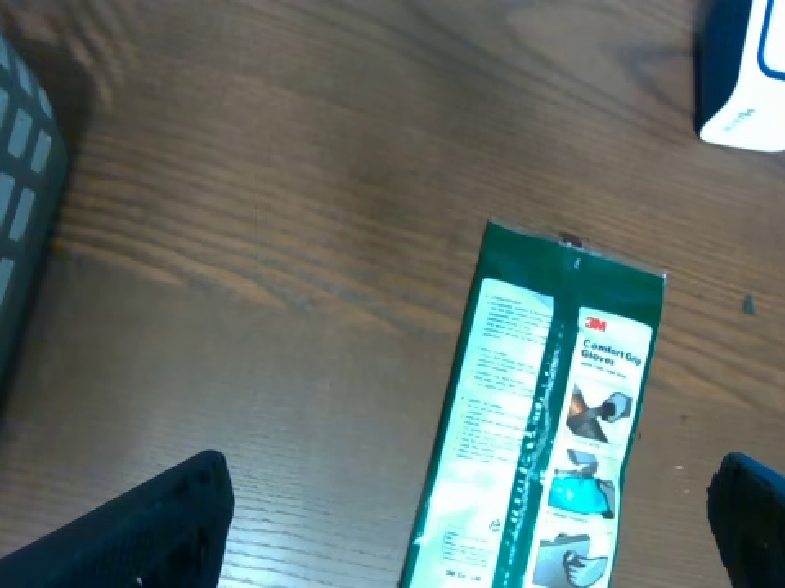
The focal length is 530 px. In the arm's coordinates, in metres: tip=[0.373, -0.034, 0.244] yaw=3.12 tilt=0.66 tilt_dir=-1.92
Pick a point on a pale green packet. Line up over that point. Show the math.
Pale green packet: pixel (537, 432)
Going straight down, the gripper lands at: (365, 410)
Offset right in the image ≈ 0.111 m
Offset up in the image ≈ -0.013 m
Image right, in the arm's axes = (cos(yaw), sin(yaw)) = (cos(3.12), sin(3.12)) = (-1.000, 0.022)
Image up, in the arm's axes = (-sin(yaw), cos(yaw)) = (-0.022, -1.000)
Move = offset right · image right + offset up · image up = 0.111 · (-1.000, 0.022) + (-0.013) · (-0.022, -1.000) = (-0.111, 0.015) m
Goal = tip + move = (0.373, -0.034) + (-0.111, 0.015) = (0.262, -0.019) m
Length of the move = √((-0.111)² + 0.015²) = 0.112 m
Lined up to begin with (within 0.02 m)? 0.112 ≥ 0.02, so no
